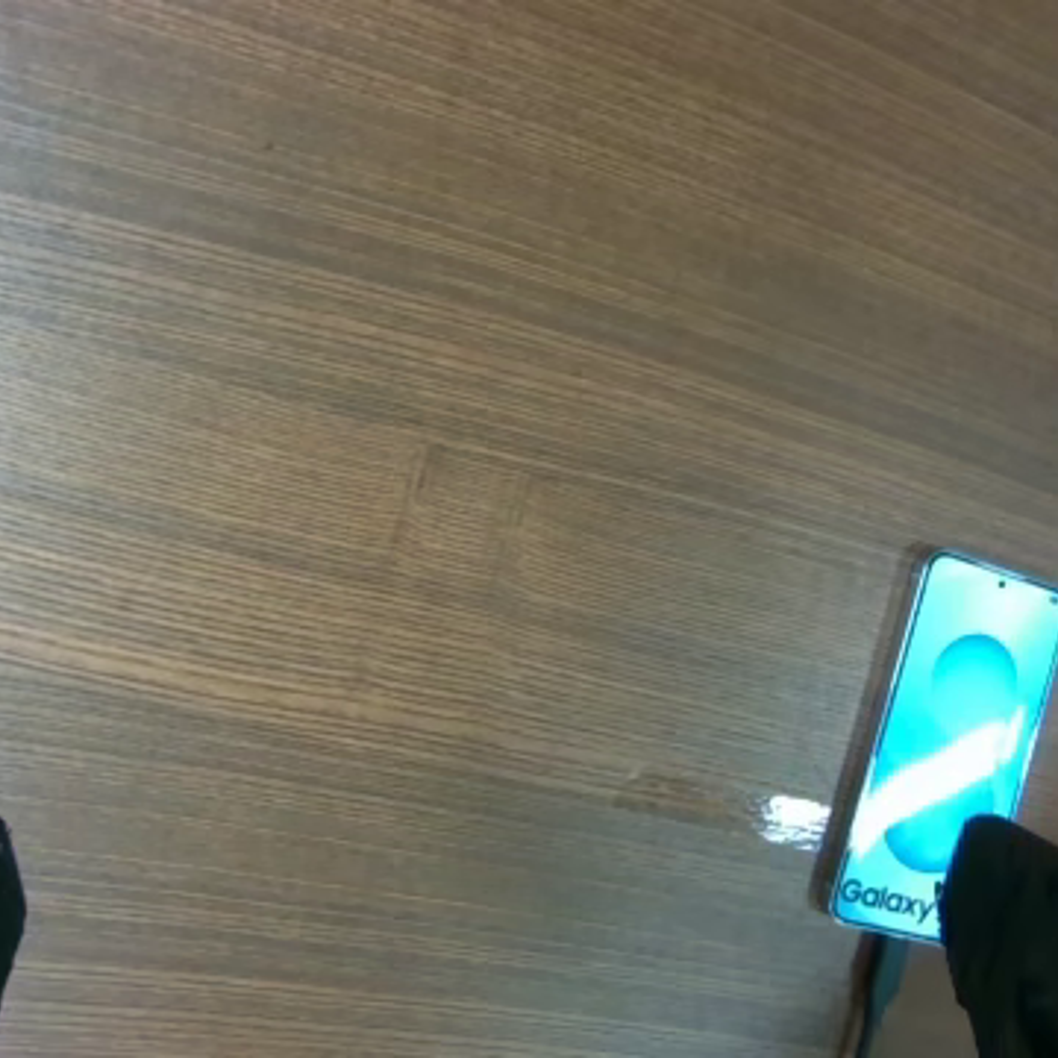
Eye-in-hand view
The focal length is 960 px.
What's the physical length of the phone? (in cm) Around 14.5 centimetres.
